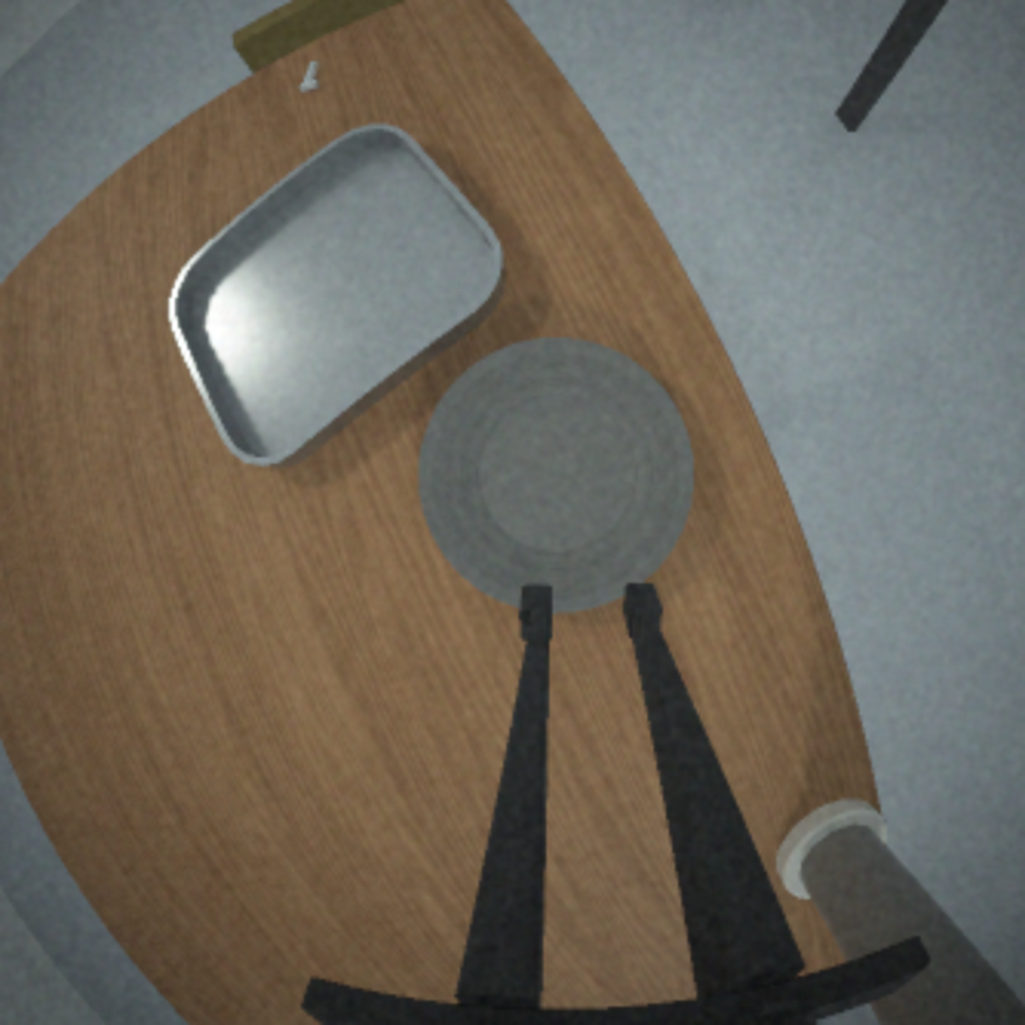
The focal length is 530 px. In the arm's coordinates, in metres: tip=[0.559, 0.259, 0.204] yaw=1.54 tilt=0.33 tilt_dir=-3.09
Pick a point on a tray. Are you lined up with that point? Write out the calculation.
Tray: at (332, 293)
Where the gripper would land: (579, 550)
Error right in the picture ≈ -0.168 m
Error up in the picture ≈ 0.173 m
Picture right, in the arm's axes = (cos(yaw), sin(yaw)) = (cos(1.54), sin(1.54)) = (0.031, 1.000)
Picture up, in the arm's axes = (-sin(yaw), cos(yaw)) = (-1.000, 0.031)
Move = error right * picture right + error up * picture up = -0.168 * (0.031, 1.000) + 0.173 * (-1.000, 0.031) = (-0.178, -0.163) m
Goal = tip + move = (0.559, 0.259) + (-0.178, -0.163) = (0.381, 0.096) m
Distance to move = sqrt((-0.178)^2 + (-0.163)^2) = 0.241 m
Lined up (within 0.02 m)? 0.241 >= 0.02, so no
